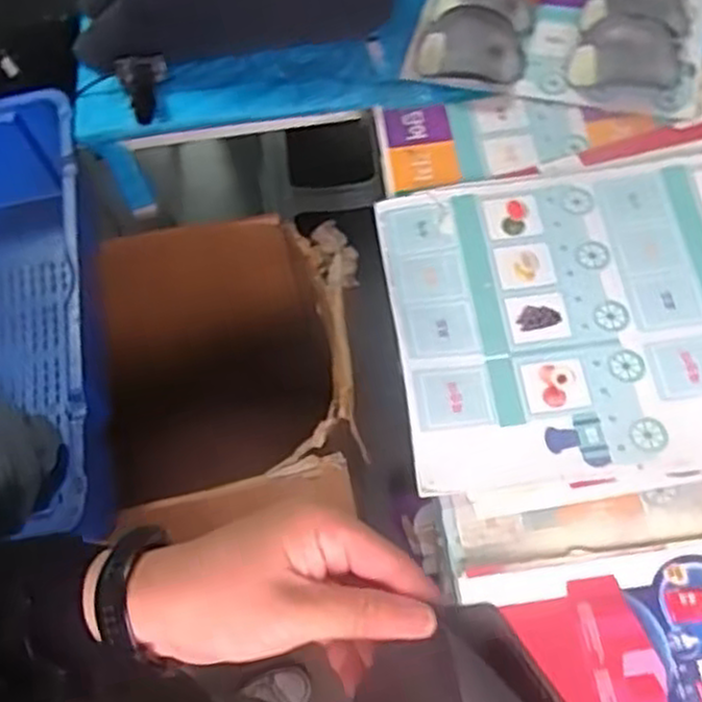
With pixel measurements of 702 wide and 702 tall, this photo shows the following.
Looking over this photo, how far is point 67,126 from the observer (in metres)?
1.141

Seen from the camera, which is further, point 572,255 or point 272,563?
point 572,255

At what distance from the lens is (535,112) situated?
1076 mm

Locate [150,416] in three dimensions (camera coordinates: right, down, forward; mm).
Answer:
(-369, 122, 1417)

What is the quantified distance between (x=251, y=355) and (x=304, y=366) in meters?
0.094

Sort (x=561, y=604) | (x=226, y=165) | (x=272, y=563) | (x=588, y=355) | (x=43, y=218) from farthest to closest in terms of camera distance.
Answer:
(x=226, y=165)
(x=43, y=218)
(x=588, y=355)
(x=561, y=604)
(x=272, y=563)

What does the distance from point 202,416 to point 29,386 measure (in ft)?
1.209

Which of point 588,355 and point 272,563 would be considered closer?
point 272,563

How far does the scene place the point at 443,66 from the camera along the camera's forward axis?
1.096 m

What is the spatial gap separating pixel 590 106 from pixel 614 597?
2.168ft

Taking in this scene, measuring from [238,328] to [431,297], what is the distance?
1.659 ft

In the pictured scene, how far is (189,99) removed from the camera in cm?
112.3

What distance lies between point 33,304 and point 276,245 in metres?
0.379

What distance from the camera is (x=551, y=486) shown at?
2.652 feet

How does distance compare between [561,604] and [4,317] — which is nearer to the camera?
[561,604]

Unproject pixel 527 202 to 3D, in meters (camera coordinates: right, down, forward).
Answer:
(0.220, -0.184, 0.979)

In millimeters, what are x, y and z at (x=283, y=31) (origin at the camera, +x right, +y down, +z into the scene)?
(-105, -493, 1230)

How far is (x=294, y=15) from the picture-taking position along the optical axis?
1199 mm

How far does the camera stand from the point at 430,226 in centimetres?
96.8

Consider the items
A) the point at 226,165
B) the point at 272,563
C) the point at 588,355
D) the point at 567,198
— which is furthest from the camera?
the point at 226,165

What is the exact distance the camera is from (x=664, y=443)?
0.823 meters

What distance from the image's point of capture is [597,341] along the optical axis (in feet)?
2.904

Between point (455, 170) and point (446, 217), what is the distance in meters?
0.090
